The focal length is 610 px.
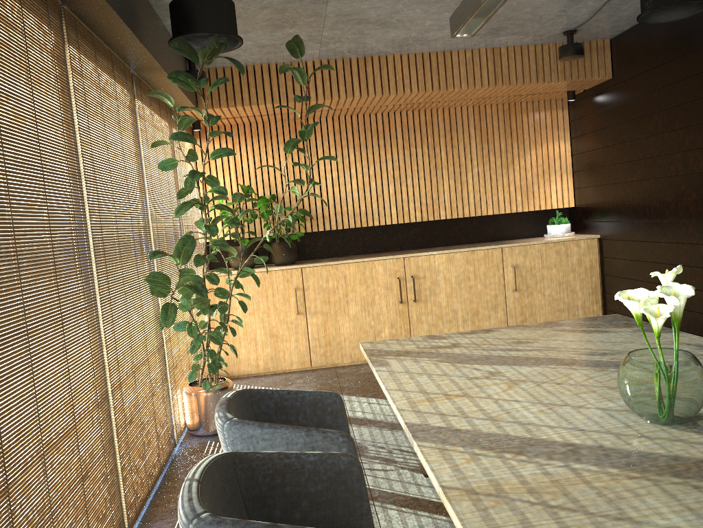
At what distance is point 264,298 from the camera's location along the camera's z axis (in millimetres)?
7213

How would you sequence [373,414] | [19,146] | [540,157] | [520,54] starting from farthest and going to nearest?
[540,157], [520,54], [373,414], [19,146]

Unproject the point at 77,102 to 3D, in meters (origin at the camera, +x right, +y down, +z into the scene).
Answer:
(-1.55, -0.91, 3.44)

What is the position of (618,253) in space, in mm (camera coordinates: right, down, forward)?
(3137, -125, 7142)

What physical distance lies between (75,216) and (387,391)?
6.13 ft

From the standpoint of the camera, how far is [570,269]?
7.54 metres

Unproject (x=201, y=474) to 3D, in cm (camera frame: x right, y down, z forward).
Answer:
(-51, 71, 207)

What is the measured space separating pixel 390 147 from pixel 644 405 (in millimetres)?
6293

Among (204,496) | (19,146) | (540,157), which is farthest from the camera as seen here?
(540,157)

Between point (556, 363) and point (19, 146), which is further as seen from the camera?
point (556, 363)

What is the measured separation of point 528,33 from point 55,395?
563 centimetres

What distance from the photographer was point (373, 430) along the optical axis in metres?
5.04

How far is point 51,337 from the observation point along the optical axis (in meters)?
2.77

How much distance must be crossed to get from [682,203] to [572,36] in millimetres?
2063

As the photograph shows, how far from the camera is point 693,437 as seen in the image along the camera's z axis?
2023 mm

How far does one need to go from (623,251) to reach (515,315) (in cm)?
144

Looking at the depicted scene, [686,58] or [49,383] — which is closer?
[49,383]

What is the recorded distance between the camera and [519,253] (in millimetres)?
7470

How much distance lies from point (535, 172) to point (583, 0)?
2880mm

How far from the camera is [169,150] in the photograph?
19.7 ft

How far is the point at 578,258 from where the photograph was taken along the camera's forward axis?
7.55m

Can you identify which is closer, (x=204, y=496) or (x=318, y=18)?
(x=204, y=496)

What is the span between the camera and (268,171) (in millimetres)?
7916
